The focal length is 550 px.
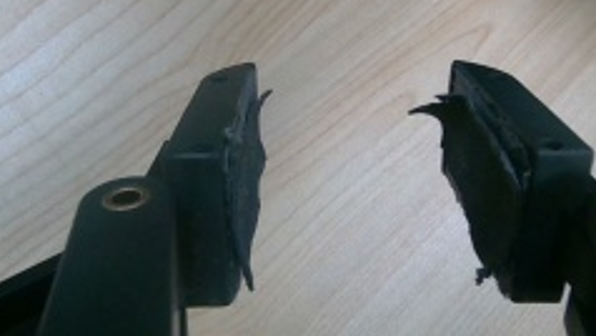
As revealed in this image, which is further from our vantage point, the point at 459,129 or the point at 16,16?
the point at 16,16

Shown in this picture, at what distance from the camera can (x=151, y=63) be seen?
20.0 centimetres

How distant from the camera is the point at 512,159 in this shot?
83mm

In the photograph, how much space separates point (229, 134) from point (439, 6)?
0.548ft

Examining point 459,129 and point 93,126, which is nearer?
point 459,129

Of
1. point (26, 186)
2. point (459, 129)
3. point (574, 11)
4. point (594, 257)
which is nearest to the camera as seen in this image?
point (594, 257)

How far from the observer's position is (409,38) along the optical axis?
8.64 inches

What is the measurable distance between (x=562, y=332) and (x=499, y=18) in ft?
0.427

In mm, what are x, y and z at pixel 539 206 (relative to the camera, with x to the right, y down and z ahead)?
(36, 6, 80)

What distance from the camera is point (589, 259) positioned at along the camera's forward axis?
76 mm

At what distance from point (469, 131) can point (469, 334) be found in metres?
0.135

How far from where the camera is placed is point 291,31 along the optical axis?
21.1cm

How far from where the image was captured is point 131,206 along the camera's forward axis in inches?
2.99

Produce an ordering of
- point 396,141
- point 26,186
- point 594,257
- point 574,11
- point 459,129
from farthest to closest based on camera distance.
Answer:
1. point 574,11
2. point 396,141
3. point 26,186
4. point 459,129
5. point 594,257

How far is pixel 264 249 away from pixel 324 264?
0.023 m

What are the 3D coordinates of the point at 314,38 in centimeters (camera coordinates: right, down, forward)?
(0.7, -5.1, 21.3)

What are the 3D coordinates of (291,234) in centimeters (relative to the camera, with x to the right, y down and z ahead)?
(-0.2, 2.4, 20.2)

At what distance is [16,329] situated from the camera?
7.2cm

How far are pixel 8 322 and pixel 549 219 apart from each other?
2.97 inches

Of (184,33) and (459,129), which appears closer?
(459,129)

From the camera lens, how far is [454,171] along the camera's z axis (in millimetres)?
110

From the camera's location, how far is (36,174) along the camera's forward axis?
0.189 m

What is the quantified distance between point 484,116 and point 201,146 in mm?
48
